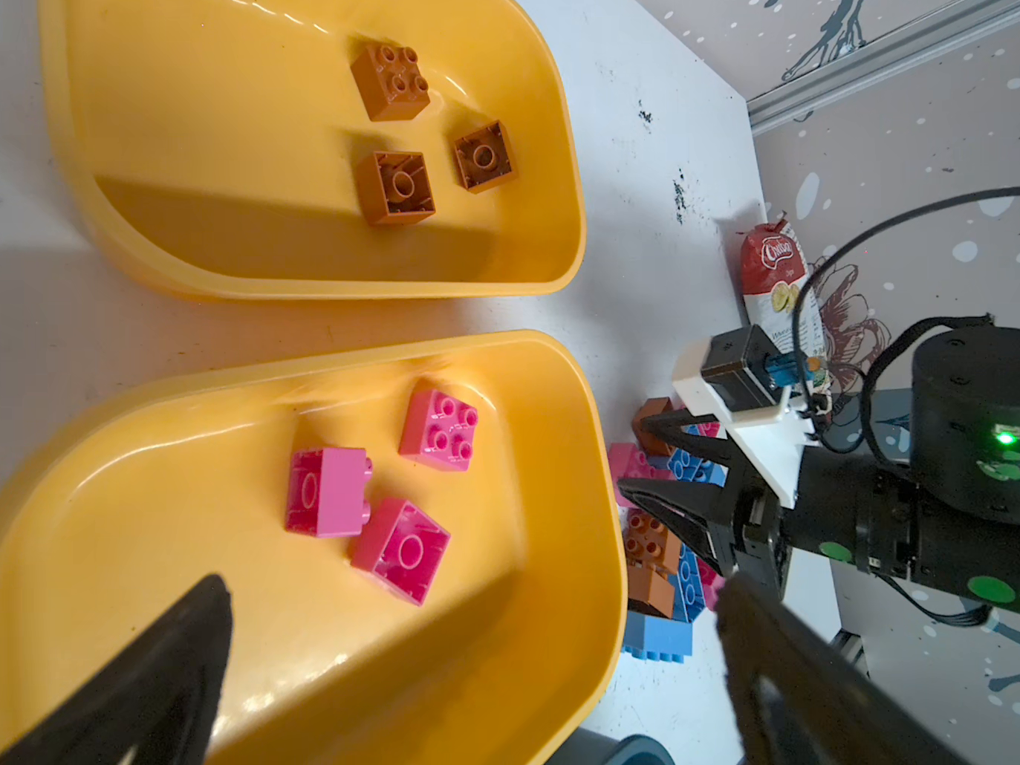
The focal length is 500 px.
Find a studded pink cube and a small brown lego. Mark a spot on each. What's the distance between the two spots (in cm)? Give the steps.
Studded pink cube: pixel (438, 437), depth ≈ 25.0 cm
Small brown lego: pixel (394, 88), depth ≈ 26.7 cm
Difference in the image plane ≈ 17.2 cm
Depth difference = 26.7 − 25.0 = 1.7 cm
Straight-line distance = √(difference in the image plane² + depth difference²) = √(17.2² + 1.7²) = 17.3 cm
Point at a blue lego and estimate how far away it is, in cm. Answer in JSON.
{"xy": [656, 639], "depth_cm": 32.3}
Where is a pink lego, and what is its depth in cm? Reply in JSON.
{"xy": [398, 552], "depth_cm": 21.9}
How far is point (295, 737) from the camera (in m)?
0.200
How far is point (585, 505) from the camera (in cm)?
27.0
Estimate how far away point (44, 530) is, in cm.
16.0
